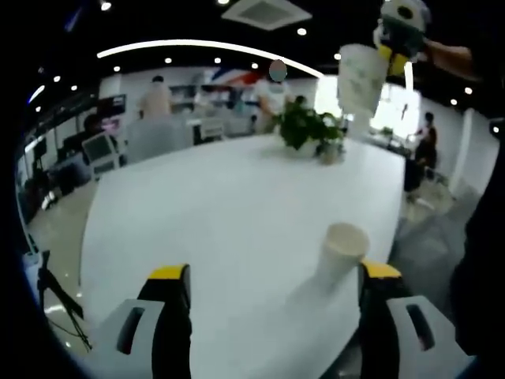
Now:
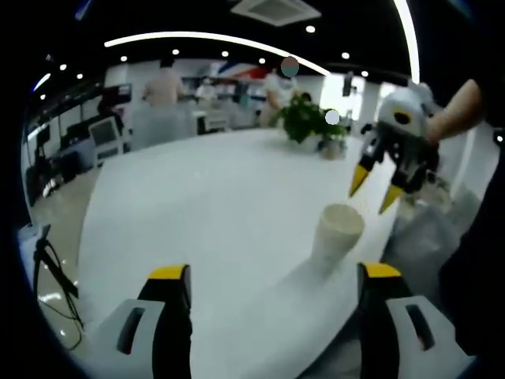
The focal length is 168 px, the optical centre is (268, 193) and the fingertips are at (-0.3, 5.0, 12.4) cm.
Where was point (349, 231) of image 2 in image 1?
[354, 253]
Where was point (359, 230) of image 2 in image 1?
[363, 250]
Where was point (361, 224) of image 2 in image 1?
[365, 243]
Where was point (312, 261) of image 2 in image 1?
[317, 279]
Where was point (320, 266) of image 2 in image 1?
[325, 282]
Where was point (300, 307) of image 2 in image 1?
[306, 324]
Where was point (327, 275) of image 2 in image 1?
[331, 290]
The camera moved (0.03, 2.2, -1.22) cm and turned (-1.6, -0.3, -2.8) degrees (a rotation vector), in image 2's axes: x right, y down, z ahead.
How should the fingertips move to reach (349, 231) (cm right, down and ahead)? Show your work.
Match in image 1: (354, 253)
Lens distortion: too large to triangulate
Depth by eye ~ 22.8 cm
Right of the camera ~ 12.2 cm
Down from the camera ~ 5.8 cm
Offset = (right, down, depth) - fingertips = (12.2, 5.8, 22.8) - (-0.3, 5.0, 12.4) = (12.5, 0.8, 10.4) cm
Between the fingers? no
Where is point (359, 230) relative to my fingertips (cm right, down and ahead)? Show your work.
Match in image 1: (363, 250)
Lens distortion: too large to triangulate
Depth by eye ~ 21.9 cm
Right of the camera ~ 13.4 cm
Down from the camera ~ 5.4 cm
Offset = (right, down, depth) - fingertips = (13.4, 5.4, 21.9) - (-0.3, 5.0, 12.4) = (13.7, 0.4, 9.5) cm
Between the fingers? no
